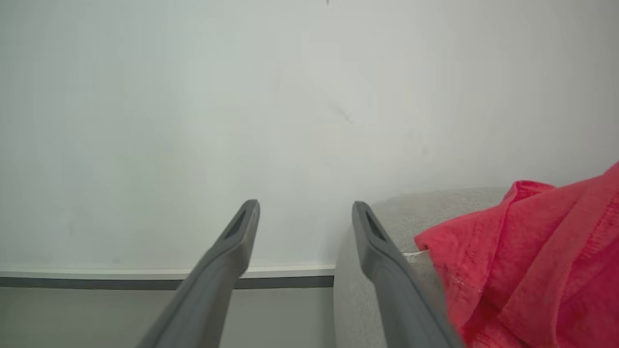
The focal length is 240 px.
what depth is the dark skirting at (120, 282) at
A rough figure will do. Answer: 24 in
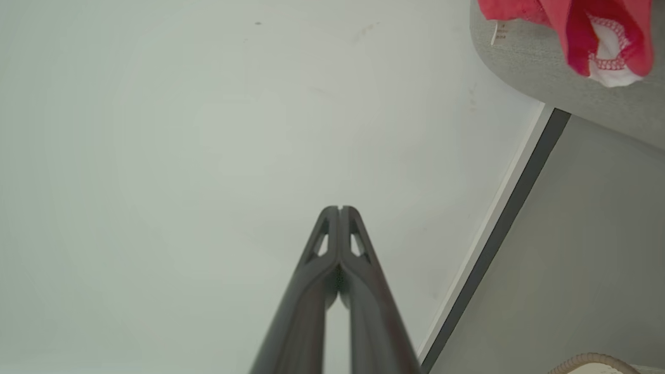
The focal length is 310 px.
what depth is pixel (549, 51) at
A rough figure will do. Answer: 9 in
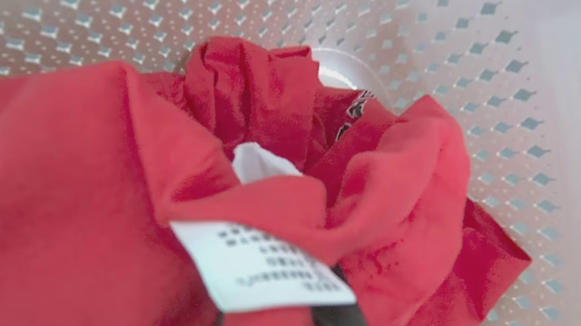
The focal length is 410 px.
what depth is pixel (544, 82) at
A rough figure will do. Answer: 6 in
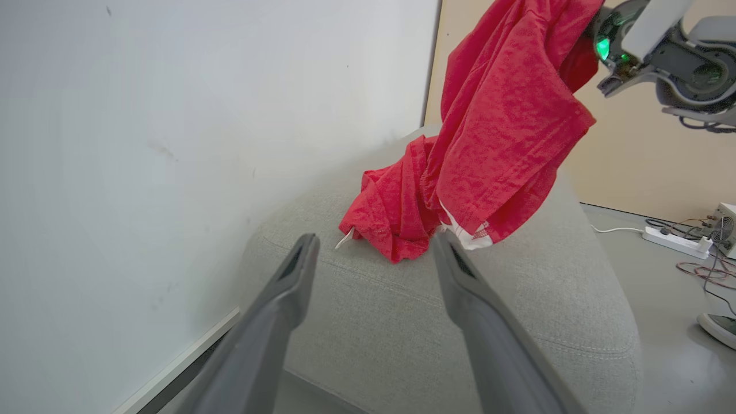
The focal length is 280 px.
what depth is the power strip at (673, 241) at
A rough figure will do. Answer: 44 in
